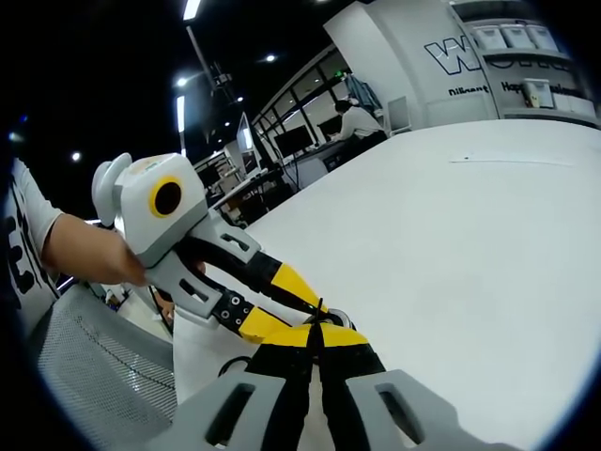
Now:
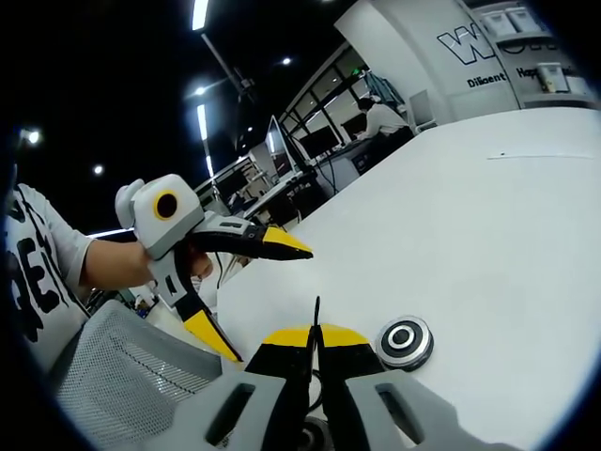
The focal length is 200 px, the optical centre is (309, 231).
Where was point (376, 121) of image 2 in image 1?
[351, 124]
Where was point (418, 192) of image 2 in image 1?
[374, 191]
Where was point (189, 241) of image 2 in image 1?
moved
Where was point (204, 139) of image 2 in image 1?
[180, 131]
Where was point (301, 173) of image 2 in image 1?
[266, 170]
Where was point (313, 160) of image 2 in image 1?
[285, 158]
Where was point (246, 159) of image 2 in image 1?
[221, 154]
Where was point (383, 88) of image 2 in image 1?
[362, 92]
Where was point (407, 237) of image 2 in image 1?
[353, 234]
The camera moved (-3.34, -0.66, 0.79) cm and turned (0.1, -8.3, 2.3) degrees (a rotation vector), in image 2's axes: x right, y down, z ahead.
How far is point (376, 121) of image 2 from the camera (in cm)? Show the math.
Match in image 1: (351, 124)
Lens distortion: too large to triangulate
Depth by eye ≈ 172.0 cm
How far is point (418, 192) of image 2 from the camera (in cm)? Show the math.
Match in image 1: (374, 191)
Lens distortion: too large to triangulate
Depth by eye ≈ 33.2 cm
